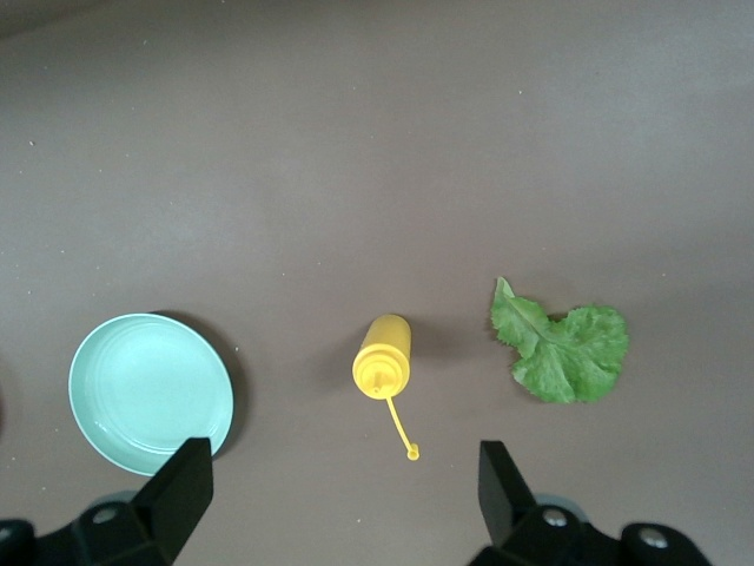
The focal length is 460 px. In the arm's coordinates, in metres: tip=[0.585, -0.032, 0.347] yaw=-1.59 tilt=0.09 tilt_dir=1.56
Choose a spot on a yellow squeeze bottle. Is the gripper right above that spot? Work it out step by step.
Yellow squeeze bottle: pixel (383, 359)
Going straight down, the gripper lands at: (396, 302)
Gap right in the picture ≈ -0.004 m
Gap up in the picture ≈ -0.024 m
Picture right, in the arm's axes = (cos(yaw), sin(yaw)) = (cos(-1.59), sin(-1.59)) = (-0.019, -1.000)
Picture up, in the arm's axes = (-sin(yaw), cos(yaw)) = (1.000, -0.019)
Move = gap right * picture right + gap up * picture up = -0.004 * (-0.019, -1.000) + (-0.024) * (1.000, -0.019) = (-0.024, 0.004) m
Goal = tip + move = (0.585, -0.032) + (-0.024, 0.004) = (0.561, -0.028) m
Length of the move = sqrt((-0.024)^2 + 0.004^2) = 0.024 m
Lined up (within 0.02 m)? 0.024 >= 0.02, so no
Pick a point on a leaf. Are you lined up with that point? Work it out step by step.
Leaf: pixel (571, 356)
Going straight down, the gripper lands at: (396, 302)
Gap right in the picture ≈ 0.191 m
Gap up in the picture ≈ -0.058 m
Picture right, in the arm's axes = (cos(yaw), sin(yaw)) = (cos(-1.59), sin(-1.59)) = (-0.019, -1.000)
Picture up, in the arm's axes = (-sin(yaw), cos(yaw)) = (1.000, -0.019)
Move = gap right * picture right + gap up * picture up = 0.191 * (-0.019, -1.000) + (-0.058) * (1.000, -0.019) = (-0.062, -0.190) m
Goal = tip + move = (0.585, -0.032) + (-0.062, -0.190) = (0.523, -0.222) m
Length of the move = sqrt((-0.062)^2 + (-0.190)^2) = 0.200 m
Lined up (within 0.02 m)? 0.200 >= 0.02, so no
